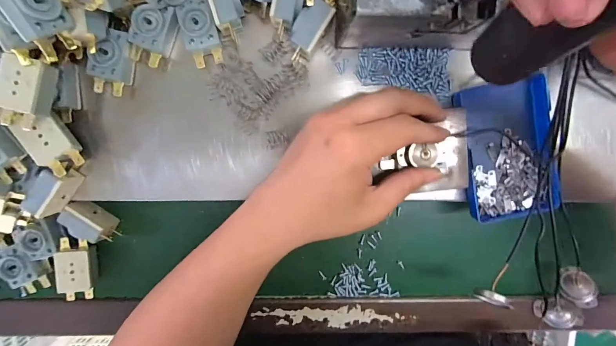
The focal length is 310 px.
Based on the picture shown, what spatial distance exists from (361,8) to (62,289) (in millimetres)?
332

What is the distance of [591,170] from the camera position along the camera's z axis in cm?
27.7

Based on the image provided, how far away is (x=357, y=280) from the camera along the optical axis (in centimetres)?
30.6

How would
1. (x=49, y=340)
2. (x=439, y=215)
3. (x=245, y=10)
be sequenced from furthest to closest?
1. (x=49, y=340)
2. (x=439, y=215)
3. (x=245, y=10)

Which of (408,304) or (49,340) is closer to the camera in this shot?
(408,304)

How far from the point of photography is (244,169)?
262 mm

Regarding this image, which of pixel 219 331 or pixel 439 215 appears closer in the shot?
pixel 219 331

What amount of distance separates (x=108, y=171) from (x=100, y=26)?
114 millimetres

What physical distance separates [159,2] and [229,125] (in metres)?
0.10

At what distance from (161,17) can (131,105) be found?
76 millimetres

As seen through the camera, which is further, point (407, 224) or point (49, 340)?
point (49, 340)

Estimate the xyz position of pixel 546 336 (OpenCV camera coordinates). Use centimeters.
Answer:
(71.3, 48.7, 93.3)

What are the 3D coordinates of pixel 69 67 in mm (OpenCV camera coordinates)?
(-182, -81, 238)

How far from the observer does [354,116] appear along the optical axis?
19.5 centimetres

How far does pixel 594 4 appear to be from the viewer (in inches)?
3.58

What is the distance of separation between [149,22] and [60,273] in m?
0.23

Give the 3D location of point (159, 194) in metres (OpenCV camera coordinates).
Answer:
(-0.126, 0.018, 0.265)

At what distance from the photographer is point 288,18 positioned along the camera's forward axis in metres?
0.23

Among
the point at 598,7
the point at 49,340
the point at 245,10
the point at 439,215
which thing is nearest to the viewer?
the point at 598,7

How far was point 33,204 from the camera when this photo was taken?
0.780ft

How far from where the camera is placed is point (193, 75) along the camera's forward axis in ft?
0.84

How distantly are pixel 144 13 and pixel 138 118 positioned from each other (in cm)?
8.1

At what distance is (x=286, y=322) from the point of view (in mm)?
309
